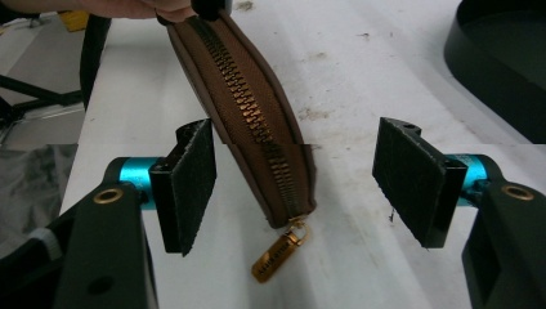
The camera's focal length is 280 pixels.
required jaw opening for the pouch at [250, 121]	1.4 inches.
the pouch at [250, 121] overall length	4.4 inches.
